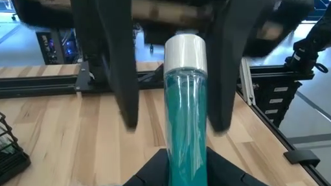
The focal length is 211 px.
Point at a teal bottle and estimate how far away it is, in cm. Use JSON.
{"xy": [185, 132], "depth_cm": 8.8}
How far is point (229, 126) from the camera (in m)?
0.103
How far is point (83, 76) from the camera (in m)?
0.558
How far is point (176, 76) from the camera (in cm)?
9.7
